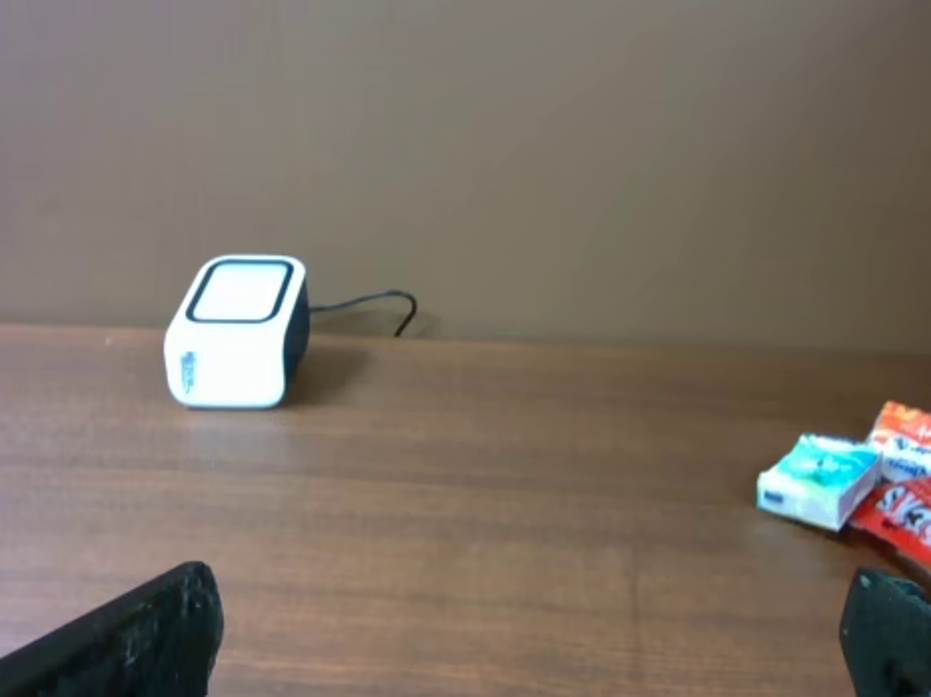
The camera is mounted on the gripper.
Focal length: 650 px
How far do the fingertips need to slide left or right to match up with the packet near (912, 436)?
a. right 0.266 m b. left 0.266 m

a

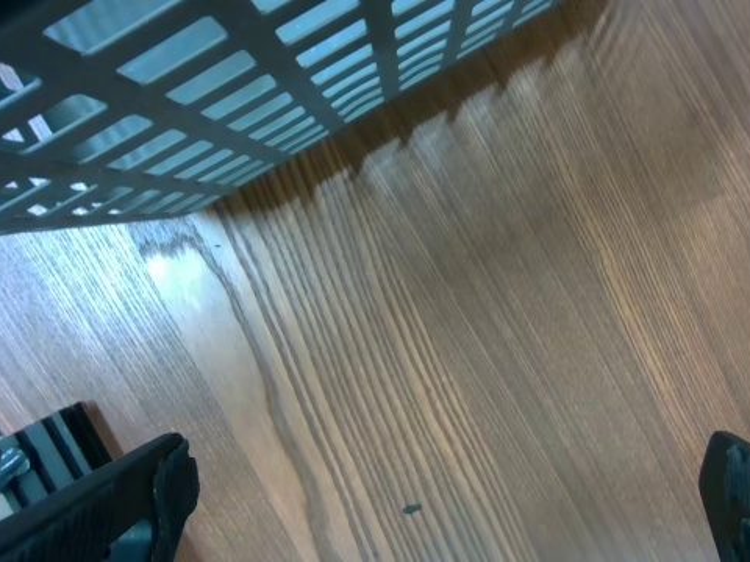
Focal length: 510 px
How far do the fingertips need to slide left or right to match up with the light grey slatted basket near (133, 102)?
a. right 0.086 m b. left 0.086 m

b

